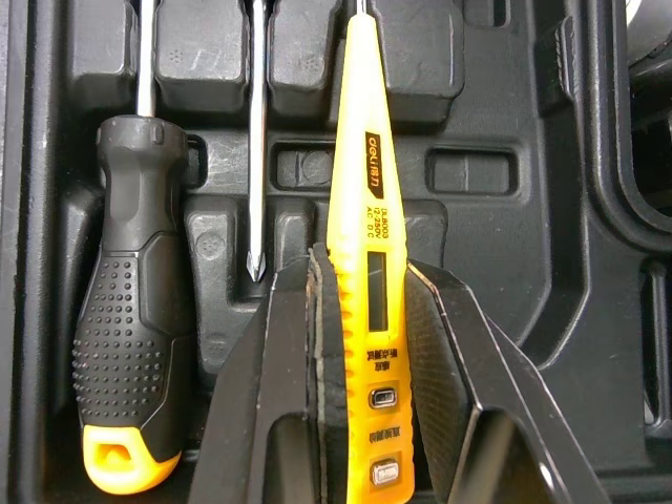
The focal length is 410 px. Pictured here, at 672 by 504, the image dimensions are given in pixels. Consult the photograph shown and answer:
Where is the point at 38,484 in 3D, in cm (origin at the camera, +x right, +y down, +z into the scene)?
(-6.8, 5.3, 9.4)

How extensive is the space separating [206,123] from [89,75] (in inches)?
1.17

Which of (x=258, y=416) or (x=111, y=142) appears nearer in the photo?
(x=258, y=416)

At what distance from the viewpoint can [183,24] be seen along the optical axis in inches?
4.10

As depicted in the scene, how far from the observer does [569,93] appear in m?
0.112

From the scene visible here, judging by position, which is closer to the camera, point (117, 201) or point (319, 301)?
point (319, 301)

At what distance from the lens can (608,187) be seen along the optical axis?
0.109 meters

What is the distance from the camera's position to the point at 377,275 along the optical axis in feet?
0.298

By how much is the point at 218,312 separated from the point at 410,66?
0.263 feet

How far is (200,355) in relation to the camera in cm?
10.5

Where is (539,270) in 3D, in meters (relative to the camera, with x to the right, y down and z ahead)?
(0.061, 0.006, 0.125)

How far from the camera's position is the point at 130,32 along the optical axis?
0.105 meters

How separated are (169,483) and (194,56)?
10.8 centimetres

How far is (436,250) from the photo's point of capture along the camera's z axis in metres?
0.113

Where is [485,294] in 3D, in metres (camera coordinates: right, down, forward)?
(0.043, 0.012, 0.120)

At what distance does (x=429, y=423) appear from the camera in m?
0.073

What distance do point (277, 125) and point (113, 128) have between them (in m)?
0.041

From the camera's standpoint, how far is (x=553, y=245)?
4.86 inches

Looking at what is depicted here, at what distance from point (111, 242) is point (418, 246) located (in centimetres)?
7.8

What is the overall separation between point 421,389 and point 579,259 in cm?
6.8

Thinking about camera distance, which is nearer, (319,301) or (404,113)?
(319,301)
